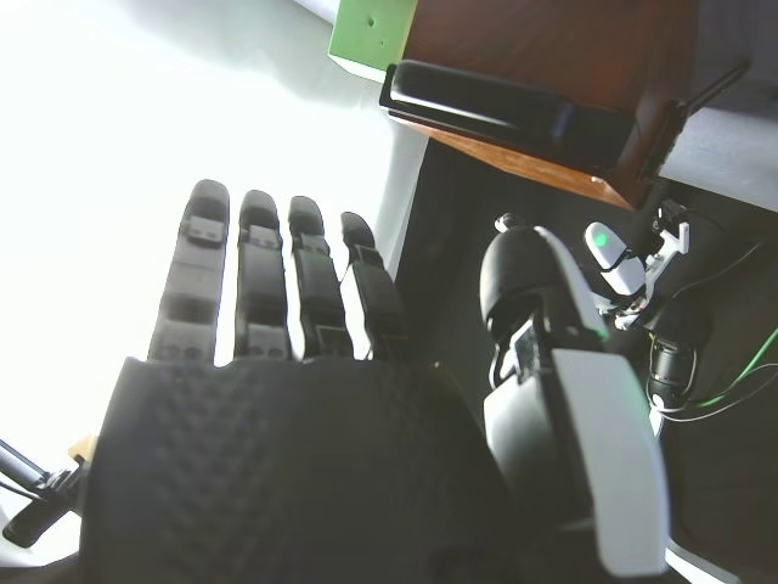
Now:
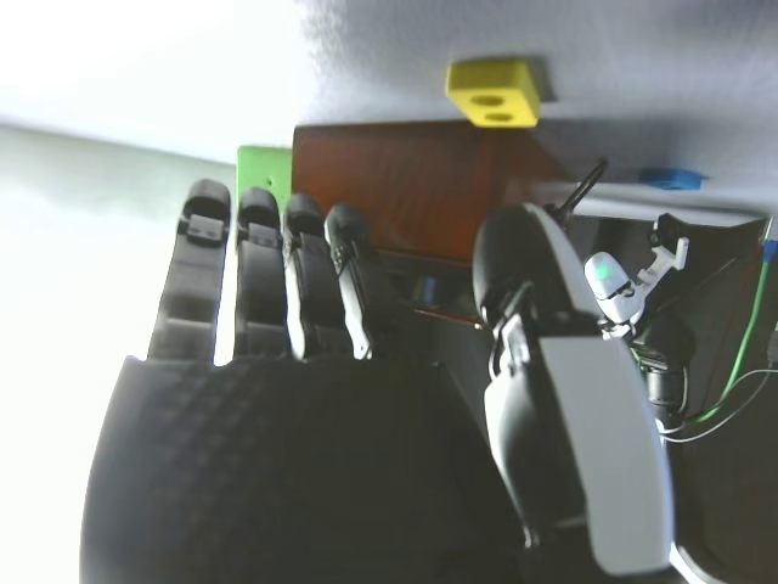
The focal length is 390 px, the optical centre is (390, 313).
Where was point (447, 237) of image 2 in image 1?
[587, 73]
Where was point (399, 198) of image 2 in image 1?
[543, 21]
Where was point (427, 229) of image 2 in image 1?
[566, 60]
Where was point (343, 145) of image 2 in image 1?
out of view
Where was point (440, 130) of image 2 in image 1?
out of view
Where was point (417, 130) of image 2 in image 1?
out of view
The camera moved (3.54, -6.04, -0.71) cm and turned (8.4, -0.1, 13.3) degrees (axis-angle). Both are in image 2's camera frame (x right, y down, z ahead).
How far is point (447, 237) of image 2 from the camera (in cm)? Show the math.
Match in image 1: (587, 73)
Lens distortion: too large to triangulate
Depth by eye ~ 18.4 cm
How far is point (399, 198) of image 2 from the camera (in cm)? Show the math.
Match in image 1: (543, 21)
Lens distortion: too large to triangulate
Depth by eye ~ 19.1 cm
